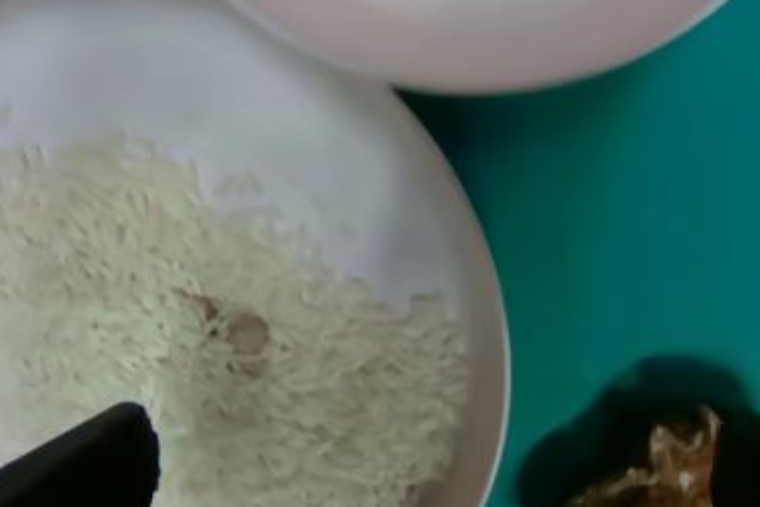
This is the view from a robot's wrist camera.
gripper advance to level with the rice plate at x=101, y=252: 7.1 cm
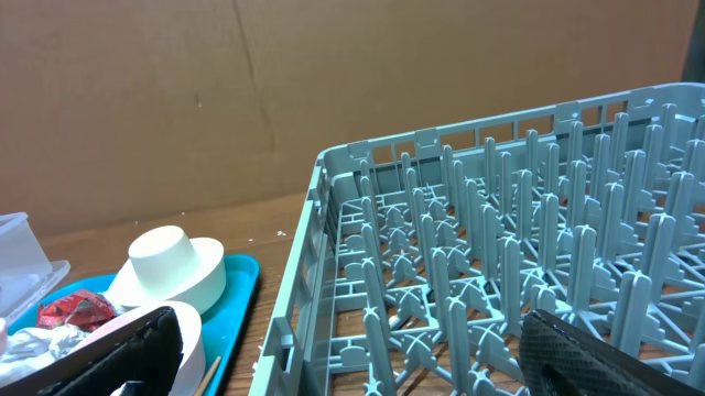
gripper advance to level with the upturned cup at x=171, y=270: 23.2 cm
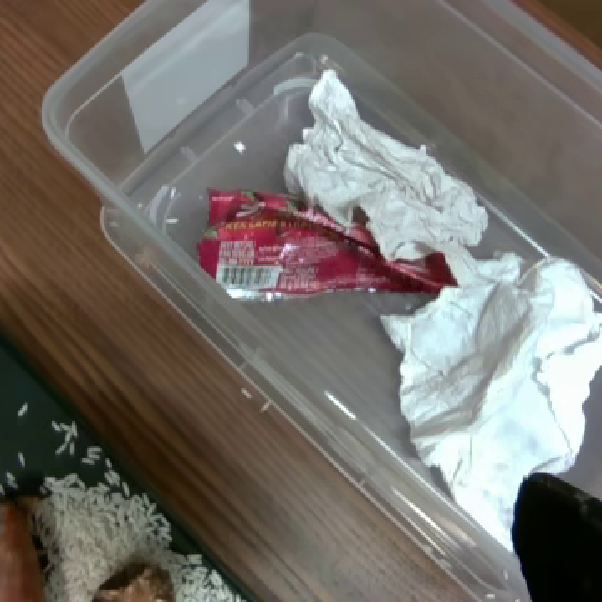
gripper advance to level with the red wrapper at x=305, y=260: 19.2 cm
